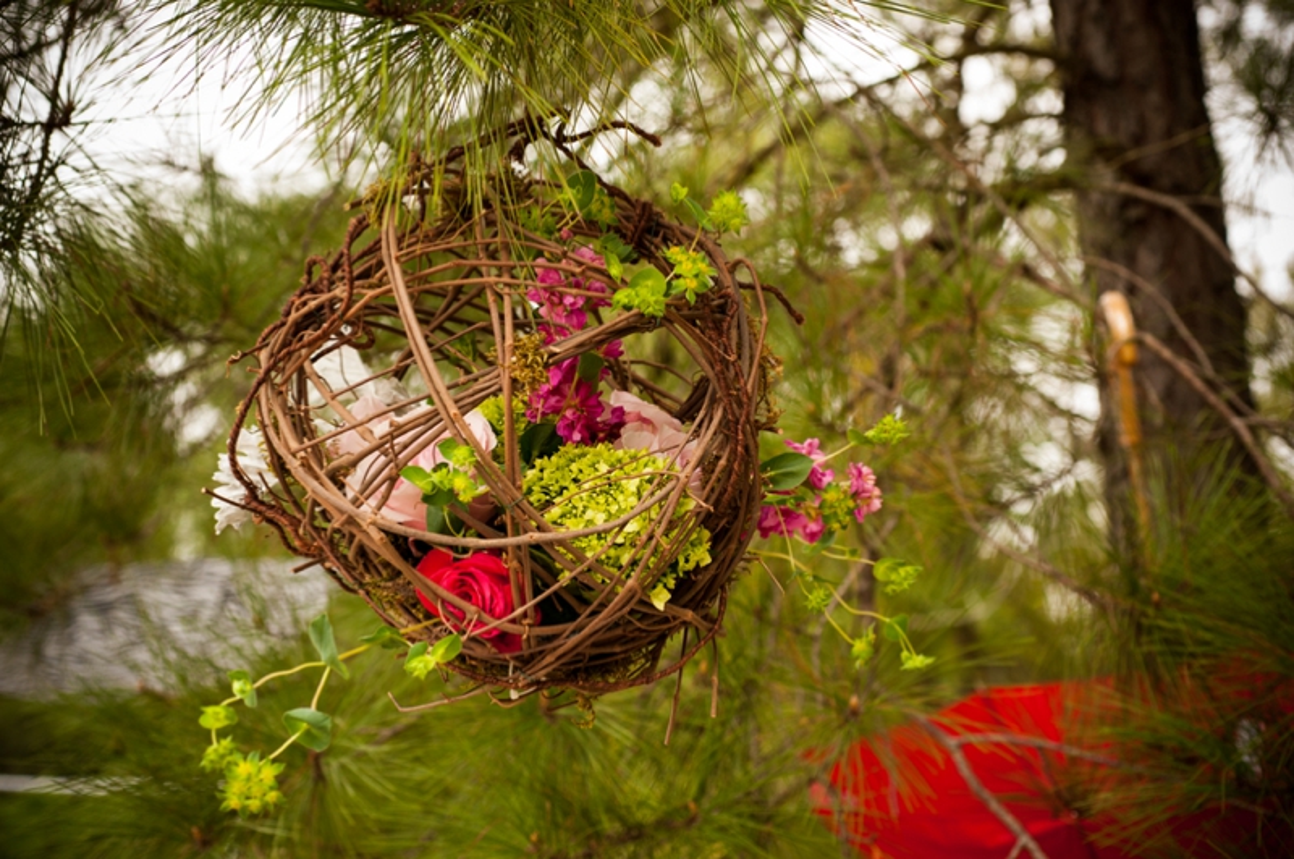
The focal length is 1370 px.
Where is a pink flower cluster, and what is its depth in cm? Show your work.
Location: (563, 376)
Edges: (573, 253), (579, 444)
Size in the image = sqrt((579 - 573)**2 + (444 - 253)**2) = 191 px
Physical size ~ 10.8 cm
Depth = focal length * physical size / size in the image = 1370 * 10.8 / 191 = 77.5 cm
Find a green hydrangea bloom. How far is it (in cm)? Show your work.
Location: (608, 500)
Edges: (539, 460), (704, 565)
Size in the image = sqrt((704 - 539)**2 + (565 - 460)**2) = 196 px
Physical size ~ 10.1 cm
Depth = focal length * physical size / size in the image = 1370 * 10.1 / 196 = 70.6 cm
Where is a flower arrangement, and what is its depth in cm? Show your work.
Location: (526, 442)
Edges: (220, 524), (895, 418)
Size in the image = sqrt((895 - 220)**2 + (524 - 418)**2) = 683 px
Physical size ~ 36.7 cm
Depth = focal length * physical size / size in the image = 1370 * 36.7 / 683 = 73.6 cm
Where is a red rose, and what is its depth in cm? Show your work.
Location: (473, 591)
Edges: (427, 552), (520, 638)
Size in the image = sqrt((520 - 427)**2 + (638 - 552)**2) = 127 px
Physical size ~ 6.5 cm
Depth = focal length * physical size / size in the image = 1370 * 6.5 / 127 = 70.1 cm
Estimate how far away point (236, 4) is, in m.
0.778
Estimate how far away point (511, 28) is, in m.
0.784
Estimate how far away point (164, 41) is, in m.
0.812
